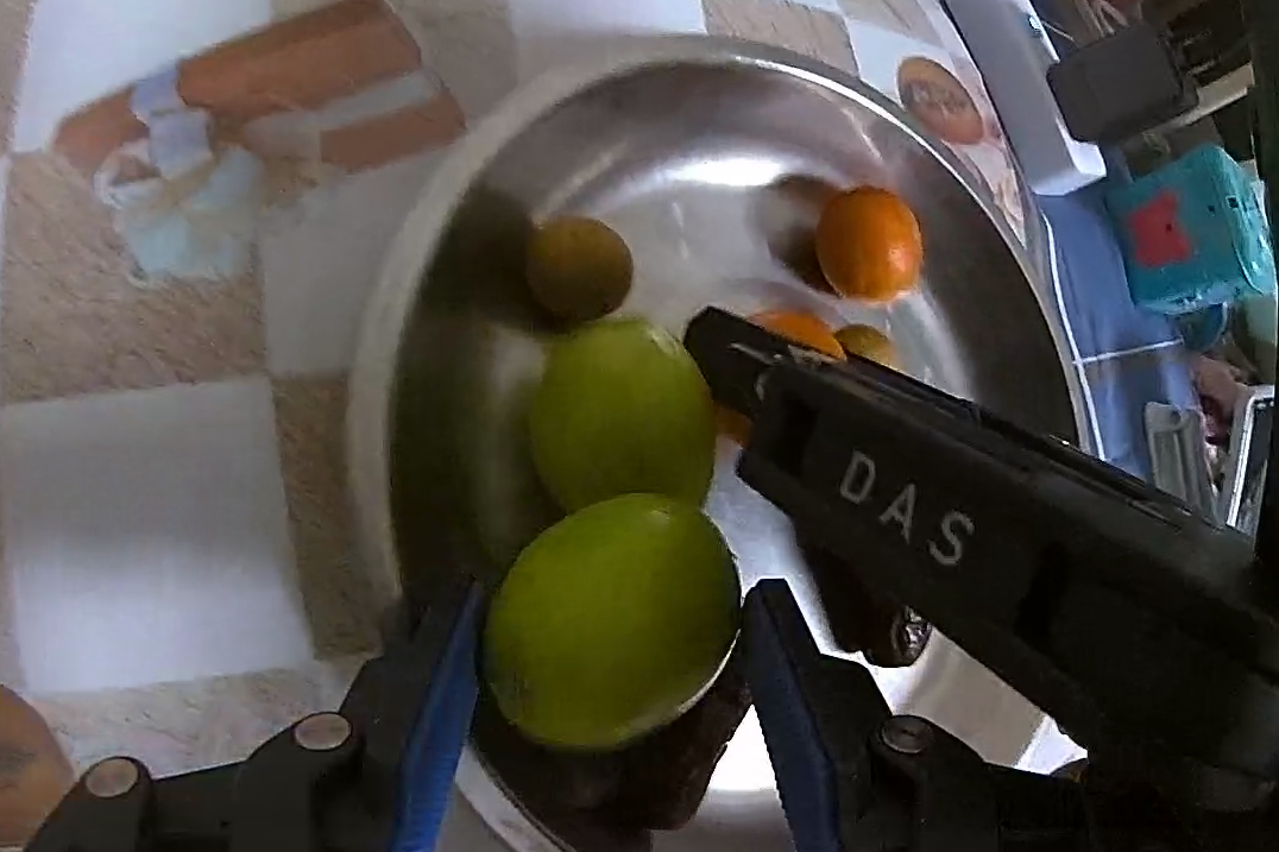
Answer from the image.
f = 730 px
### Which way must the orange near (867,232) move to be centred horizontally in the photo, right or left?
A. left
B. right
A

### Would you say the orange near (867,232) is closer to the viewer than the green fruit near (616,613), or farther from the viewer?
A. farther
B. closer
A

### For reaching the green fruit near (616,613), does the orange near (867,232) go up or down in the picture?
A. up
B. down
B

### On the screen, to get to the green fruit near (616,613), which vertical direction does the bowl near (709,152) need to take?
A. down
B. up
A

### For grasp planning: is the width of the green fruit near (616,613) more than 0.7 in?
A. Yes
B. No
A

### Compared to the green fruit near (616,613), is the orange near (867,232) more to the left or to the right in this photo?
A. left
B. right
B

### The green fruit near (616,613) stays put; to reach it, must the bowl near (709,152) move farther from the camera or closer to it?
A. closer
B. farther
A

